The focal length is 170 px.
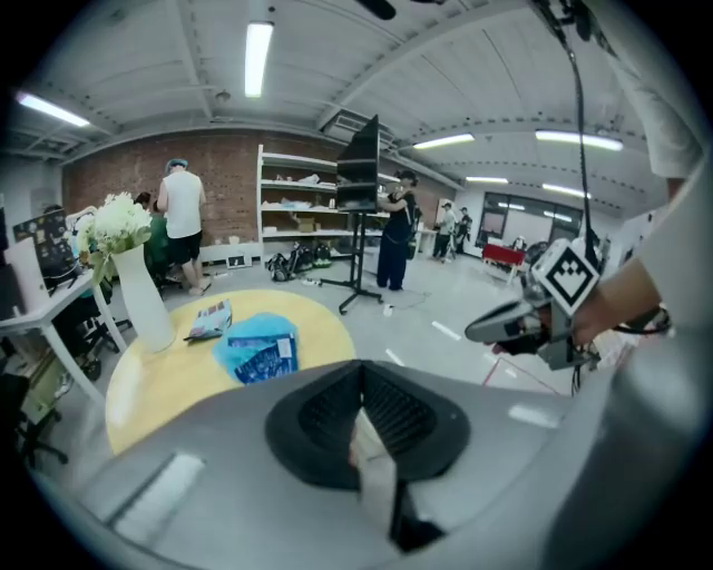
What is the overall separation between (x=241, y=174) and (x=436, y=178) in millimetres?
5537

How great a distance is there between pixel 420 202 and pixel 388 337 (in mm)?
4861

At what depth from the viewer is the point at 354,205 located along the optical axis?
1.56m

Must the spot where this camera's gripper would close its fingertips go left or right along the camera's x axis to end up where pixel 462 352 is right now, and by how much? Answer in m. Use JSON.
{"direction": "right", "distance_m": 0.918}

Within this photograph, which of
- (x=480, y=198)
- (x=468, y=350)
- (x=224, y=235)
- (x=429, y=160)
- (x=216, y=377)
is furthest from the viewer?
(x=480, y=198)

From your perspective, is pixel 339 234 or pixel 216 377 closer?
pixel 216 377

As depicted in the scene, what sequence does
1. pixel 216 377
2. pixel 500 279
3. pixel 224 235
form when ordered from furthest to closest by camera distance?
pixel 500 279 > pixel 224 235 > pixel 216 377

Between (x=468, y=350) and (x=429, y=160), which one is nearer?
(x=468, y=350)

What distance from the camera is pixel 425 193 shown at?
4881mm

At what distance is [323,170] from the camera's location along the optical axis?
303.2 cm

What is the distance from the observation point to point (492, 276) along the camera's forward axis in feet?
11.53

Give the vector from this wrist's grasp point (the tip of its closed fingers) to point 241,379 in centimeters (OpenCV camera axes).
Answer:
(-18.7, 10.5, 9.4)

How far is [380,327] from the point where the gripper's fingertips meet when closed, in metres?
1.51

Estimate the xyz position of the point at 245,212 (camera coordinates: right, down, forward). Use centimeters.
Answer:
(-205.6, -119.0, 264.6)

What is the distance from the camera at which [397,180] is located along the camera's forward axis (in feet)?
11.40

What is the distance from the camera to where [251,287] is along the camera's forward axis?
6.579 ft

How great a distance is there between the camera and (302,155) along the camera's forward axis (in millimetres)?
2790

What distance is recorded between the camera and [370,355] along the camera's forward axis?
1213mm

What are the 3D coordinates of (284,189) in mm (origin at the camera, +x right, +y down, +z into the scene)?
(-1373, -1642, 2819)

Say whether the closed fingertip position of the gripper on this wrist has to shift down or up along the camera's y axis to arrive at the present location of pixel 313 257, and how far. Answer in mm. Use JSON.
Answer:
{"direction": "up", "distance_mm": 380}

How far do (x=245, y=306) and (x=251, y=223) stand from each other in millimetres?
3042

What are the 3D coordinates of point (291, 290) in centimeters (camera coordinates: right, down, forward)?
(-85.2, 17.3, 207.4)

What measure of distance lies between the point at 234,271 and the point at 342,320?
84.47 inches

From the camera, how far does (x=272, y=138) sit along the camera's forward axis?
7.800ft

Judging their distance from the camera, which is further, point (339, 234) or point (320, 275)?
point (339, 234)

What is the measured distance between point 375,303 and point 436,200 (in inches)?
201.78

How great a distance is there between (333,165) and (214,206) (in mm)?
2238
